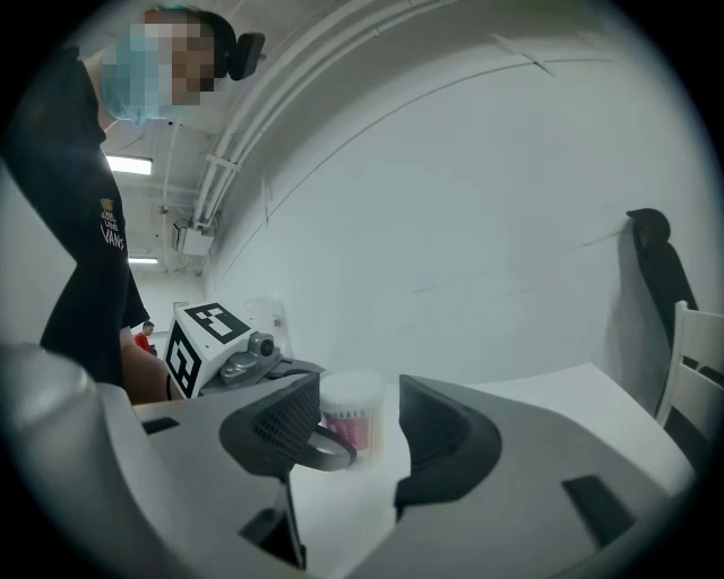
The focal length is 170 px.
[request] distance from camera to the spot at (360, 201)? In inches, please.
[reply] Approx. 35.8in.
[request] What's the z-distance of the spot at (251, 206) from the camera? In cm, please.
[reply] Approx. 179.0cm.
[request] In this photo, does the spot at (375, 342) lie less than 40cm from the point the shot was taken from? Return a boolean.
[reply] False
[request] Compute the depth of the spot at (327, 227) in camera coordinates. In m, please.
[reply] Approx. 1.057m.
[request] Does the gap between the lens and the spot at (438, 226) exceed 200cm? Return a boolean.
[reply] False
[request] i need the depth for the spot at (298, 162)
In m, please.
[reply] Approx. 1.291m.
